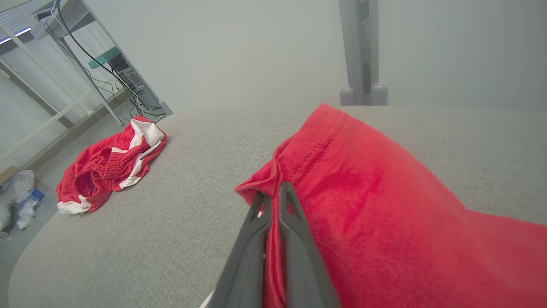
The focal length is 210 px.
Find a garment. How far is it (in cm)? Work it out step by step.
Pixel: (109, 168)
Opposite edges: (58, 200), (162, 131)
Size in the image = sqrt((162 - 58)^2 + (200 - 131)^2) = 125 px
Real size: about 19.7 cm
Depth = focal length * real size / size in the image = 210 * 19.7 / 125 = 33.1 cm
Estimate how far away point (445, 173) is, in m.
0.168
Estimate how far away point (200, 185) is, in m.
0.260
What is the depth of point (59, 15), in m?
0.913
